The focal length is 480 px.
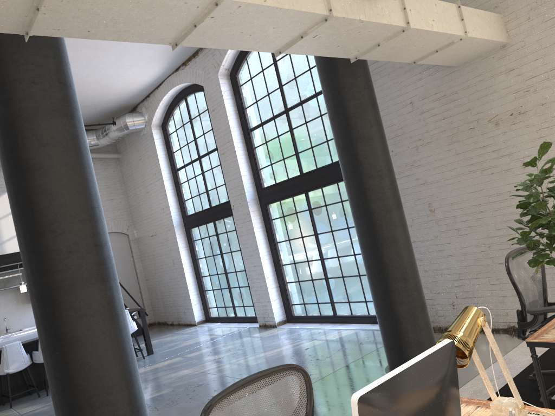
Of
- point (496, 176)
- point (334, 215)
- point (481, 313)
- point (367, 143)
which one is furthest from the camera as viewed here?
point (334, 215)

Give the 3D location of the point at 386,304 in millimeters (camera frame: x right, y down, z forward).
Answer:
(1092, 888, 4806)

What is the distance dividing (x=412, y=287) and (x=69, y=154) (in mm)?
3367

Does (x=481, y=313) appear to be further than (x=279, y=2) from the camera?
No

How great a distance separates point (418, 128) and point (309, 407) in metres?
4.40

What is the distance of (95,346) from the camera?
2849mm

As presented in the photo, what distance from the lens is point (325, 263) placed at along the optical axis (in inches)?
311

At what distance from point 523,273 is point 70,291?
330 centimetres

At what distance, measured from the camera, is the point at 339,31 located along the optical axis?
353cm

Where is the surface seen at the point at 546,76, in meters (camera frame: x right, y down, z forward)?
(2.61, -1.35, 4.67)

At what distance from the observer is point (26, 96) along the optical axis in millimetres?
2872

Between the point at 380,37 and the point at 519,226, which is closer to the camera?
the point at 380,37

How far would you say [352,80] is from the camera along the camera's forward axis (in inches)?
190

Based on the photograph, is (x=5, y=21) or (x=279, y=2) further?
(x=279, y=2)

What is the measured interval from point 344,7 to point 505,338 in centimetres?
387

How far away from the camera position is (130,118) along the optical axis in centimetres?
1121

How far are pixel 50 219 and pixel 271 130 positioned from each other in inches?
233

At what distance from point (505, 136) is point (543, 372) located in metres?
2.45

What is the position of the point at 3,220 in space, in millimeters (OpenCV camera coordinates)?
(-4910, 85, 8612)

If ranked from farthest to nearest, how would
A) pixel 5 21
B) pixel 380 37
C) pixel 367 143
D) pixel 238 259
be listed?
pixel 238 259
pixel 367 143
pixel 380 37
pixel 5 21

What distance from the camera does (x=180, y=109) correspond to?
35.0 feet

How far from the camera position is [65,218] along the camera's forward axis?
9.43ft

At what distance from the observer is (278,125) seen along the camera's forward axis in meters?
8.25
